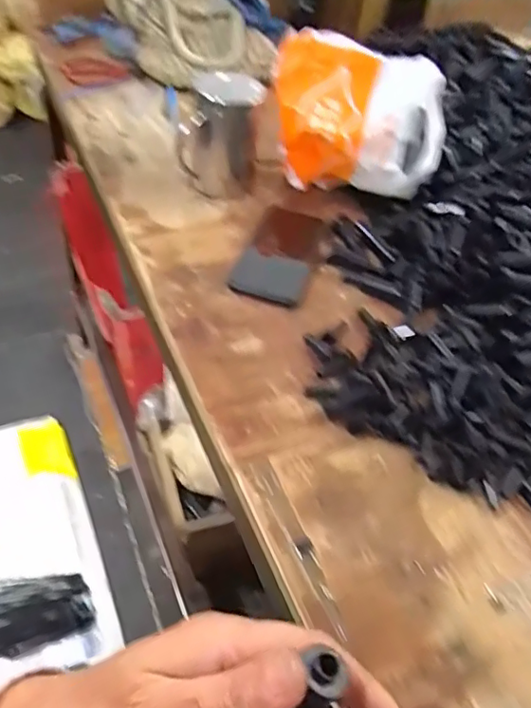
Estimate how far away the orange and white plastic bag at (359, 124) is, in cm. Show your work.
Edges: (273, 87), (445, 87)
Physical size ≈ 20.2 cm
Apparent size = 445 − 273 = 172 px
Focal length ≈ 550 px
Depth = focal length × physical size ÷ apparent size = 550 × 20.2 ÷ 172 = 64.6 cm
